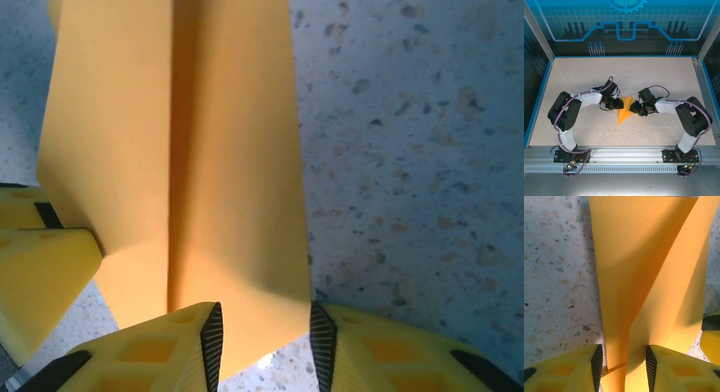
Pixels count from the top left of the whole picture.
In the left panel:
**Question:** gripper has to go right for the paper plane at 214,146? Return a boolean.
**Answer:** False

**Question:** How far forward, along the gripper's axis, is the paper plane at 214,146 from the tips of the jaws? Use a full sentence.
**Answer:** Measured along the approach axis, the fingertips are short of the paper plane at 214,146 by 2.3 centimeters.

